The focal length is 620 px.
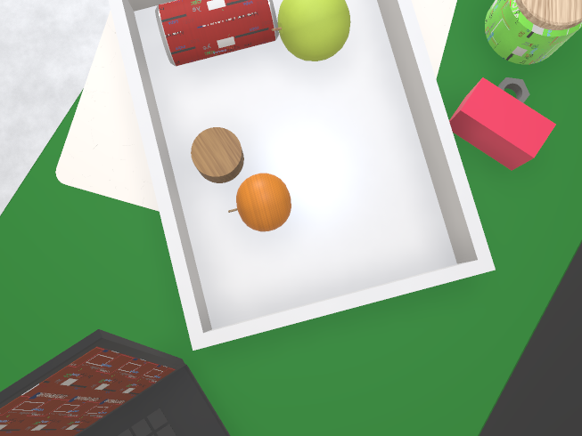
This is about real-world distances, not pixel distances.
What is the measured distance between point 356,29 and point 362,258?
0.856 feet

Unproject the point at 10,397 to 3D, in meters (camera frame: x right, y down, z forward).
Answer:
(-0.200, 0.128, 0.436)

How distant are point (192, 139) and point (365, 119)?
0.195 meters

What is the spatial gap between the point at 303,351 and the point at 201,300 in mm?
122

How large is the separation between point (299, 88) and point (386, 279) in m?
0.234

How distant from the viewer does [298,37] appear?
62.6 cm

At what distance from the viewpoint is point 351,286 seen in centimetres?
66.5

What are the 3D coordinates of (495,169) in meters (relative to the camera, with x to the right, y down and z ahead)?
(0.227, -0.054, 0.686)

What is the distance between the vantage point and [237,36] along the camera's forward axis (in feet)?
2.127

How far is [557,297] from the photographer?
41.48 inches

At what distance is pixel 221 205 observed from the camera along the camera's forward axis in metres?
0.675

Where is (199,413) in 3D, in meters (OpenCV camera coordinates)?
(-0.095, 0.203, 0.638)

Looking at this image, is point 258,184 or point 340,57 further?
point 340,57

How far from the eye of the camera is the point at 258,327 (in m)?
0.587

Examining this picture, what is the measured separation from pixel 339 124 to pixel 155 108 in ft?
0.667

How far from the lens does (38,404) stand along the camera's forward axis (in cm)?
48.1

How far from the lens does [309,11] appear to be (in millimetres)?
612

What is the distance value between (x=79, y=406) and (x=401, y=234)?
1.201 feet

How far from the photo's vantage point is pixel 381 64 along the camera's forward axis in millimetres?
697
